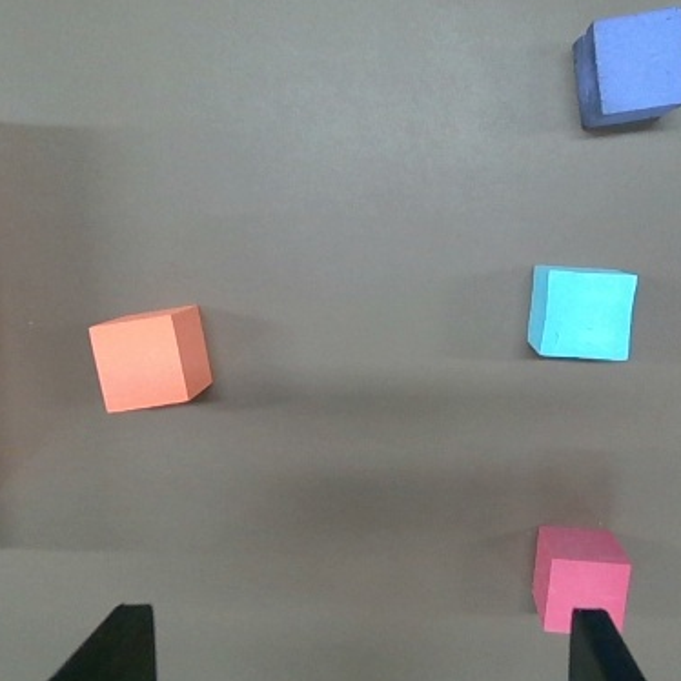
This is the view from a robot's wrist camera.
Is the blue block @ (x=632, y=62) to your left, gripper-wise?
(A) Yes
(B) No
(B) No

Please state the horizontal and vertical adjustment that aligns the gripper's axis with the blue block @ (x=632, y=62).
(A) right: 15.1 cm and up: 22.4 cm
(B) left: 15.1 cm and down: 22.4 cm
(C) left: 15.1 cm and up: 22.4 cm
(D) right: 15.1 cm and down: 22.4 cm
(A) right: 15.1 cm and up: 22.4 cm

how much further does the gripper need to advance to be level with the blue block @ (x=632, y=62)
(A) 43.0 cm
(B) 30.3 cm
(B) 30.3 cm

